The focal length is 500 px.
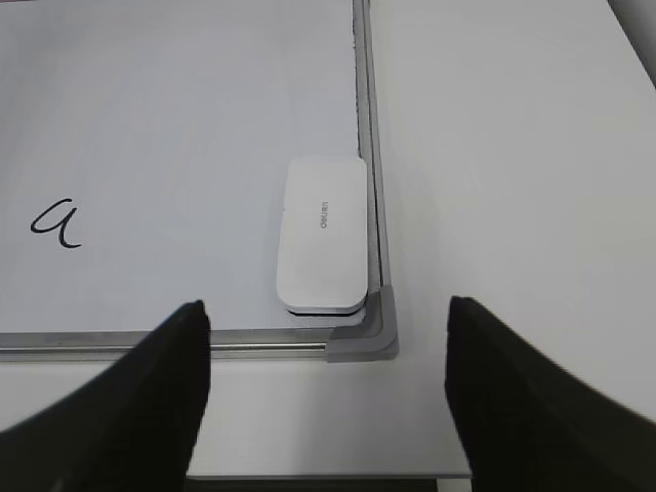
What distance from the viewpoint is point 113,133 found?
45.6cm

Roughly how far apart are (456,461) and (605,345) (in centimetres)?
12.5

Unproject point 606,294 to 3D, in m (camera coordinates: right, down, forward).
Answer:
(0.189, 0.046, 0.348)

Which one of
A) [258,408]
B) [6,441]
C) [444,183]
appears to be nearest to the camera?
[6,441]

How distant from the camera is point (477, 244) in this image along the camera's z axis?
37.7cm

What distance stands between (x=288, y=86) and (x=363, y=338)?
26.6 cm

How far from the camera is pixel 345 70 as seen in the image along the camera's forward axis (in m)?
0.491

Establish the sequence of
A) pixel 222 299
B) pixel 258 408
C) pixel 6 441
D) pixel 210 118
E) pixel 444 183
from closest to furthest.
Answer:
pixel 6 441 < pixel 258 408 < pixel 222 299 < pixel 444 183 < pixel 210 118

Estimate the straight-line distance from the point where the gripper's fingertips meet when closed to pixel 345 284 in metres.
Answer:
0.205

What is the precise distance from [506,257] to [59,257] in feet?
1.096

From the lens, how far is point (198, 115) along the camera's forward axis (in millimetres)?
465

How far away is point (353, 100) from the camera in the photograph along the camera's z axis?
0.465 metres

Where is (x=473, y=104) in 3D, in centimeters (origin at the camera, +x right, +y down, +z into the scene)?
(13.0, -11.3, 46.1)

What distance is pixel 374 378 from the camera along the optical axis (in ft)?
1.067

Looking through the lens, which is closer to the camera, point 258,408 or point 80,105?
point 258,408

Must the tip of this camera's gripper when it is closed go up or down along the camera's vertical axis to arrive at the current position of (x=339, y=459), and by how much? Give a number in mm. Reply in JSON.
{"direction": "down", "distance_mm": 113}

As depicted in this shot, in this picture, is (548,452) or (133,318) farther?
(133,318)

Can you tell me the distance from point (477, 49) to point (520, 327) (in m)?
0.295

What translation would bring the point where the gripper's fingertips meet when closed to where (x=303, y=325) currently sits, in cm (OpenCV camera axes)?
(-1.7, 4.1, 21.8)

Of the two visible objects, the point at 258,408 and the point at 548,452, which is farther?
the point at 258,408

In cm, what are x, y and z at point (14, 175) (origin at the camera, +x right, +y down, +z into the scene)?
(-27.0, -4.4, 43.4)

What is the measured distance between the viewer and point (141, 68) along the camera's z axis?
19.97 inches

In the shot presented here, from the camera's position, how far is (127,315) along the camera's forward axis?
35.4 cm

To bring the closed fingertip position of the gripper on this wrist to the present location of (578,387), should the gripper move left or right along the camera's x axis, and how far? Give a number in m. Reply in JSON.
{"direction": "right", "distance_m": 0.042}

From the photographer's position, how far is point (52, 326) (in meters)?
0.352

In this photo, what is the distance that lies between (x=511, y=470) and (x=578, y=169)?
37.8cm

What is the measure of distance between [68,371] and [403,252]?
24.5 centimetres
